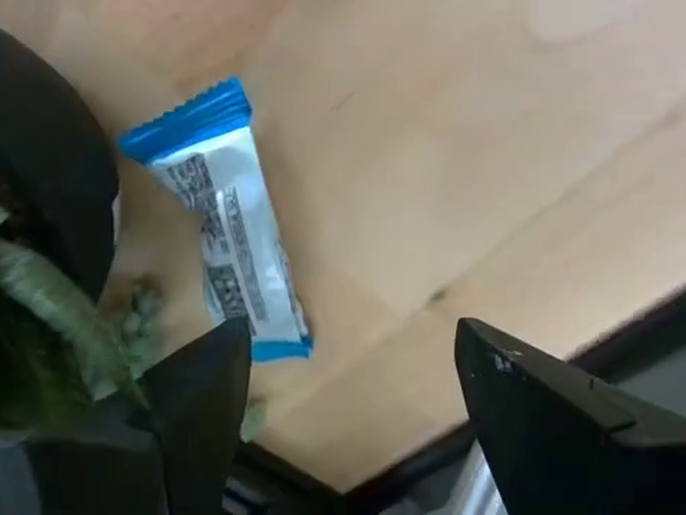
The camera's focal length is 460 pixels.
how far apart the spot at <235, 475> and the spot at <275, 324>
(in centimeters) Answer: Approximately 8.5 cm
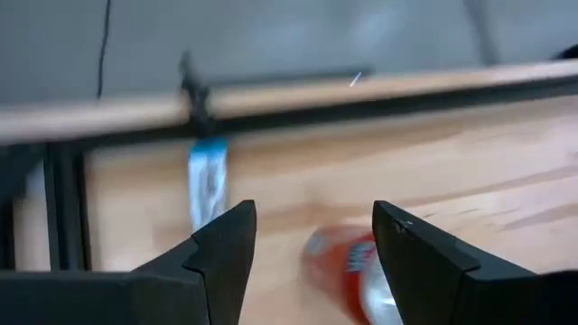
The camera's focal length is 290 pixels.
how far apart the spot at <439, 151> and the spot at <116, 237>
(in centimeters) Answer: Approximately 32.9 cm
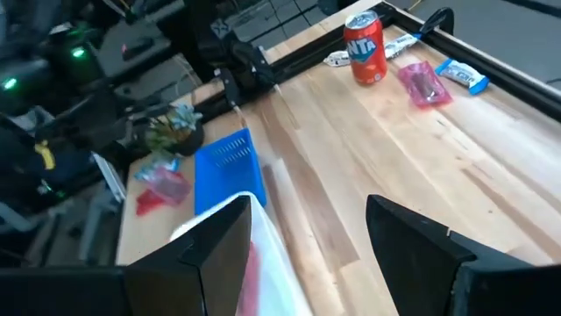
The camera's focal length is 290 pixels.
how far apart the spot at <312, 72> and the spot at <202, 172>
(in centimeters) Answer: Approximately 34.3 cm
